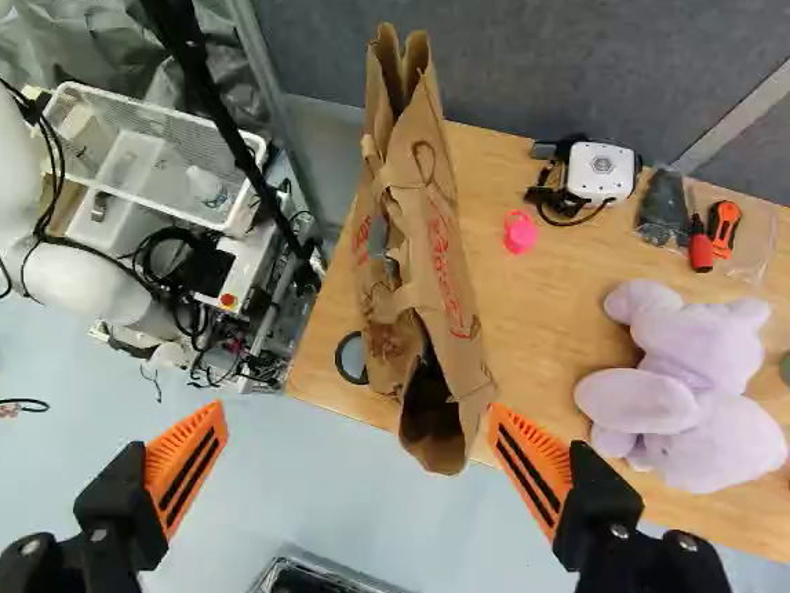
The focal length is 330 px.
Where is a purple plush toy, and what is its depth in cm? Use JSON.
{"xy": [674, 414], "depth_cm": 37.9}
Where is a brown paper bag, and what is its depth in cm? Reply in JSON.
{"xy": [401, 97], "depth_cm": 31.5}
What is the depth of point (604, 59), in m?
0.50
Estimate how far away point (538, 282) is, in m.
0.58
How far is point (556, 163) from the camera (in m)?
0.61
